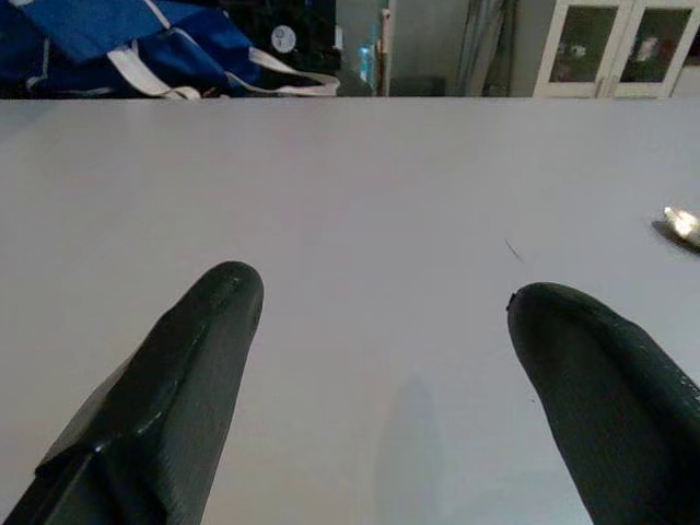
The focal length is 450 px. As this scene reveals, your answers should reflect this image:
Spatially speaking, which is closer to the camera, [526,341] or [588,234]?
[526,341]

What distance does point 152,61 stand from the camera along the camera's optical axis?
689mm

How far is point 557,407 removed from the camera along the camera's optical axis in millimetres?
88

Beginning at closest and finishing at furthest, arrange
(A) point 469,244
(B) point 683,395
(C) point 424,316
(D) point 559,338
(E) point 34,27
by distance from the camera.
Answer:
1. (B) point 683,395
2. (D) point 559,338
3. (C) point 424,316
4. (A) point 469,244
5. (E) point 34,27

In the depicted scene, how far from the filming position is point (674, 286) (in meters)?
0.28

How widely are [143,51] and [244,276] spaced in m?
0.73

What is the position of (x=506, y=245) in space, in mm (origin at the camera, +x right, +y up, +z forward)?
(106, 11, 310)

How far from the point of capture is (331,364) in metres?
0.21

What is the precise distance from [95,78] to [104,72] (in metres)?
0.02

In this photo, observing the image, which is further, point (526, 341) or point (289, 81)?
point (289, 81)

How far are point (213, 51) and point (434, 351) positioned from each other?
71.2 centimetres

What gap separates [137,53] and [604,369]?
77.3cm

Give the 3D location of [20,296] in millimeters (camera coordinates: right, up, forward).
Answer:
(-179, -19, 238)

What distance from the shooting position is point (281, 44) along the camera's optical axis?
874 mm

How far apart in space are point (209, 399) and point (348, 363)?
139mm

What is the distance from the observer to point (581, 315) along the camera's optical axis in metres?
0.08

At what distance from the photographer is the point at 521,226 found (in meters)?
0.34

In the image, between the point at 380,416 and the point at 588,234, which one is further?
the point at 588,234

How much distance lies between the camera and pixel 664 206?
37.5 cm

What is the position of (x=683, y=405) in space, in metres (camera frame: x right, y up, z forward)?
(0.045, -0.020, 0.061)

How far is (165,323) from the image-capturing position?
0.07m

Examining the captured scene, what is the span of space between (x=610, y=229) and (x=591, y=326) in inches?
11.95

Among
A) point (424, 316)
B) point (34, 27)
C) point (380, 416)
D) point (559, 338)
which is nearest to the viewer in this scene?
point (559, 338)
